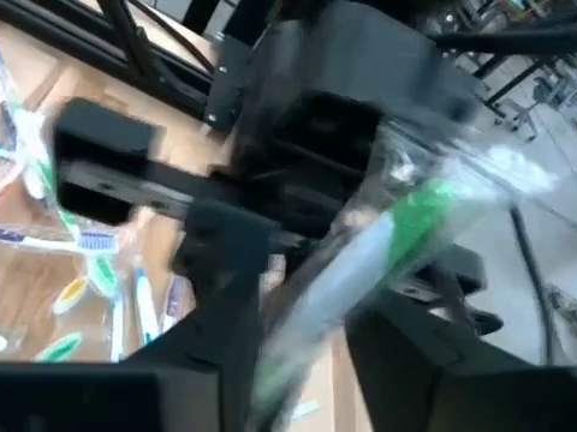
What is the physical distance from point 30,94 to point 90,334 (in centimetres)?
24.2

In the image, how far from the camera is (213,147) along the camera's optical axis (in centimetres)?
47.6

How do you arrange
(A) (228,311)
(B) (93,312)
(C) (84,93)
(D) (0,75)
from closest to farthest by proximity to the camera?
1. (A) (228,311)
2. (B) (93,312)
3. (D) (0,75)
4. (C) (84,93)

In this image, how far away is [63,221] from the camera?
1.037ft

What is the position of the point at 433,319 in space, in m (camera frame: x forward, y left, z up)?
(0.076, -0.027, -0.020)

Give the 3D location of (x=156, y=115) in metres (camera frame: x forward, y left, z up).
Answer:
(0.447, 0.154, 0.117)

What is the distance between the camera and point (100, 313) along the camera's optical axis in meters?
0.298

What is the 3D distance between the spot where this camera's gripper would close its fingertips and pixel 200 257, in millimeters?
51

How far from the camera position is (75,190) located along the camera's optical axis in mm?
141

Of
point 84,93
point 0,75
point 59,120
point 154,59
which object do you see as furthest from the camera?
point 154,59

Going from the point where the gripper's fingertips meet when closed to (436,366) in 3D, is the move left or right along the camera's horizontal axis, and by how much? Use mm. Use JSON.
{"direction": "right", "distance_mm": 19}

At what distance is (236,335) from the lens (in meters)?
0.069

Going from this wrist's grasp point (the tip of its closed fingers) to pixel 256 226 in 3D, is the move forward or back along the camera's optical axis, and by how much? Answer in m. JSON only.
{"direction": "forward", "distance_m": 0.026}

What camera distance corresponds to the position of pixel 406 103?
4.82 inches

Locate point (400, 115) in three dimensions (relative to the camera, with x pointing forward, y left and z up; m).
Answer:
(0.121, -0.034, 0.030)

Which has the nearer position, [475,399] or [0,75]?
[475,399]

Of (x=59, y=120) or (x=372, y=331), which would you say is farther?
(x=59, y=120)

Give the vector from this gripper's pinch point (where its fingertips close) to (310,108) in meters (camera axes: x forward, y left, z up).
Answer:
(0.015, -0.004, 0.053)

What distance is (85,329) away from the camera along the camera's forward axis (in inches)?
11.25

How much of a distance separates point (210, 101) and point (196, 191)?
37.7 cm

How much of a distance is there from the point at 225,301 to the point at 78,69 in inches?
17.09

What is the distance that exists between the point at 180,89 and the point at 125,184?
14.42 inches

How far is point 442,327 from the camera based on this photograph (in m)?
0.073

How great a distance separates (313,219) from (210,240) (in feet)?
0.132

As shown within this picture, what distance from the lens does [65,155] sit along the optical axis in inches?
4.91

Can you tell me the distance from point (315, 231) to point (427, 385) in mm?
95

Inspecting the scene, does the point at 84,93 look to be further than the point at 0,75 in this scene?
Yes
